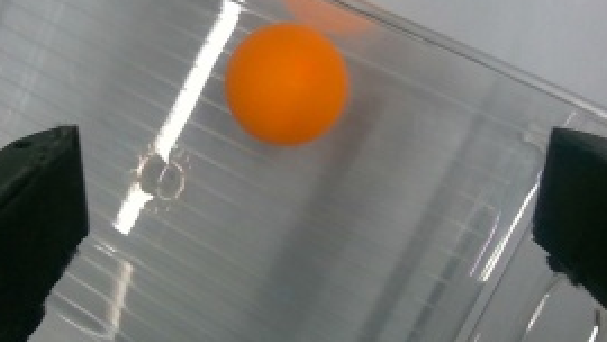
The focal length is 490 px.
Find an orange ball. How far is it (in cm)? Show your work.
Position in the image: (286, 75)
Opposite edges: (243, 41), (329, 127)
Apparent size = √((329 − 243)² + (127 − 41)²) = 122 px
True size ≈ 3.8 cm
Distance = focal length × true size / apparent size = 490 × 3.8 / 122 = 15.3 cm
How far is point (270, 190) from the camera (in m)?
0.194
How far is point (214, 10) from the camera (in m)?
0.197
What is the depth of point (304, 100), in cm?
15.2
